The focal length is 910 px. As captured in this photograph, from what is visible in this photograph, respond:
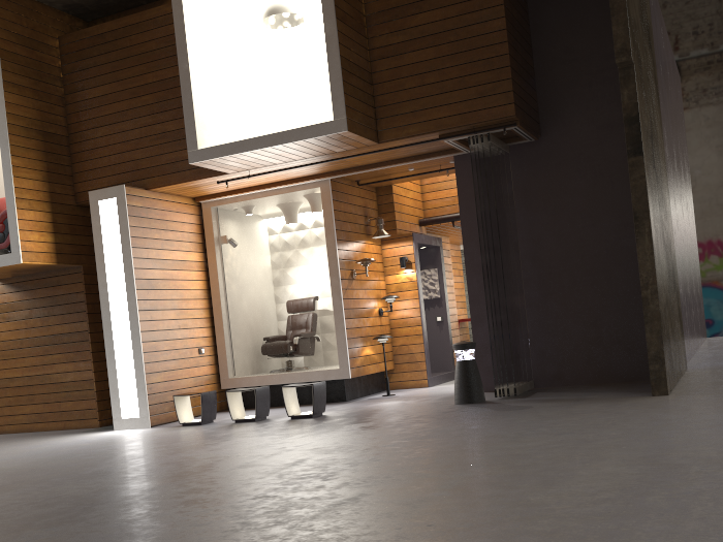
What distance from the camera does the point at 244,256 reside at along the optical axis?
13752mm

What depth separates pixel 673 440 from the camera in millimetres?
5999

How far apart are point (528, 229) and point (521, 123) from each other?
159 cm

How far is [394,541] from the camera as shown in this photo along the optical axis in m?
3.87

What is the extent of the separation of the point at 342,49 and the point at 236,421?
4.42 m

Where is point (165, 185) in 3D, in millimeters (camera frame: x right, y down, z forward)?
(-2535, -1106, 11854)

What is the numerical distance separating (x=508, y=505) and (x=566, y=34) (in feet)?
26.9

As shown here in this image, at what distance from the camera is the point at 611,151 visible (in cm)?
1113

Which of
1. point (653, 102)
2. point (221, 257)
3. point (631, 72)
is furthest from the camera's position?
point (221, 257)

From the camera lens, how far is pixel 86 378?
40.2ft

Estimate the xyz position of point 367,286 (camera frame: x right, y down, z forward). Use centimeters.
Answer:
(8, 23, 1315)

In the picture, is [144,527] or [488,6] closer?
[144,527]

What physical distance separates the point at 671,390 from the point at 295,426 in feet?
12.6

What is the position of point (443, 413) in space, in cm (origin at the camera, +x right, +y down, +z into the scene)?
(84, 146, 936)

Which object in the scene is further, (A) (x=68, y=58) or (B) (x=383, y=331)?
(B) (x=383, y=331)

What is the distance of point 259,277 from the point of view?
46.3ft

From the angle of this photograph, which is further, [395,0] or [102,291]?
[102,291]

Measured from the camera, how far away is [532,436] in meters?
6.89

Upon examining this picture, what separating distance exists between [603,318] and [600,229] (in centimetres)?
106

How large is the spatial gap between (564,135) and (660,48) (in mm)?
4335

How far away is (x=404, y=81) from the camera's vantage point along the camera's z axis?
10.6 meters

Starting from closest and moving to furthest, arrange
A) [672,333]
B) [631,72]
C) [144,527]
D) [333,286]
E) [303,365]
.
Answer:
[144,527] < [631,72] < [672,333] < [333,286] < [303,365]

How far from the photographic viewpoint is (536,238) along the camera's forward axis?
11435 mm
